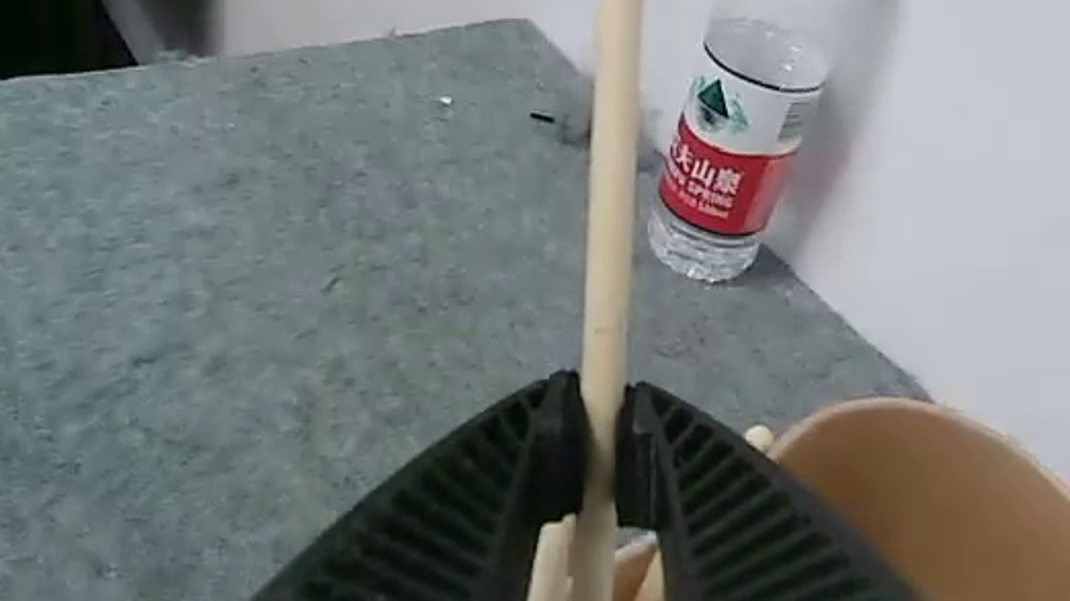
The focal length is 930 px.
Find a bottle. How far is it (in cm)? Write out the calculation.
Position in the image: (773, 39)
Edge pixels: (707, 31), (825, 80)
Apparent span = sqrt((825 - 707)**2 + (80 - 31)**2) = 128 px
Real span ~ 5.9 cm
Depth = focal length * real span / apparent span = 930 * 5.9 / 128 = 42.9 cm
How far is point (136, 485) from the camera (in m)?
0.344
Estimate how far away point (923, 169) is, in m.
0.438
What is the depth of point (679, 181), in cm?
46.1
